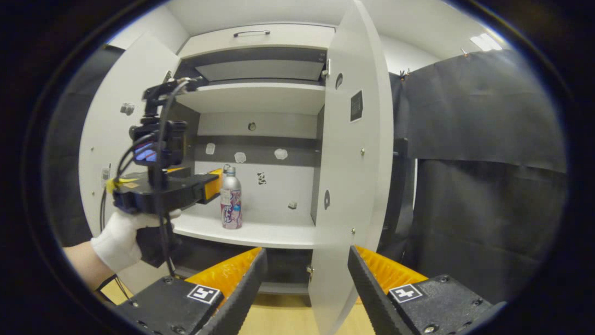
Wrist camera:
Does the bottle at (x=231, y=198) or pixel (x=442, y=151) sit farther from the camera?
Pixel (x=442, y=151) lies farther out.
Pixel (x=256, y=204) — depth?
The depth is 67.0 cm.
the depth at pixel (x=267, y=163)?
About 67.2 cm from the camera.
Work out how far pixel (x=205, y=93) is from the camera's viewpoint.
I'd estimate 43.1 cm.
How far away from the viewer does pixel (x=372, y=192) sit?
I'd say 14.9 cm.
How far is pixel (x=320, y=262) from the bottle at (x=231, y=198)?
Roughly 30.2 cm.
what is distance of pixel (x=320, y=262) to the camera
Approximately 32.8 cm.
